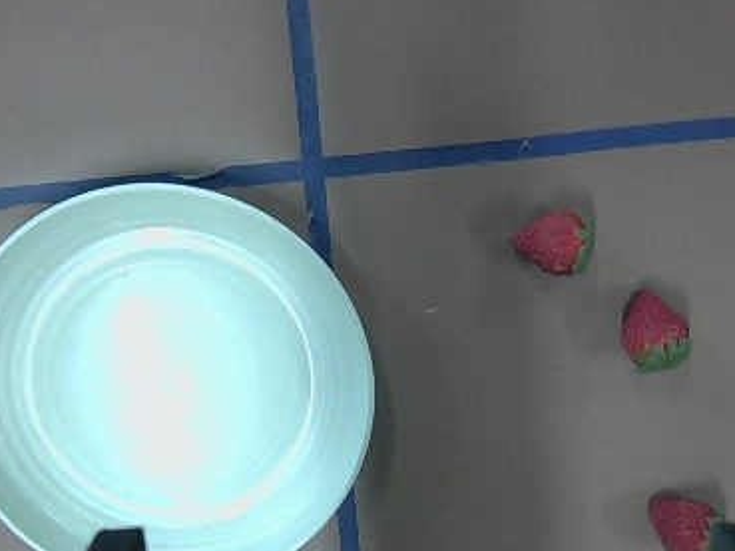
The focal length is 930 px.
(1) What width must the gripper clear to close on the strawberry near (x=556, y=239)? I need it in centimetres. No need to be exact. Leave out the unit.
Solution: 3
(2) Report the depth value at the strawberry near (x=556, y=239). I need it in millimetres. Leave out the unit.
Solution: 420
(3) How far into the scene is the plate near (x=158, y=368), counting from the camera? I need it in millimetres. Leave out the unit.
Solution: 451
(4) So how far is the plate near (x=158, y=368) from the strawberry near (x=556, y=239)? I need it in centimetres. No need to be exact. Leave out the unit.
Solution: 20
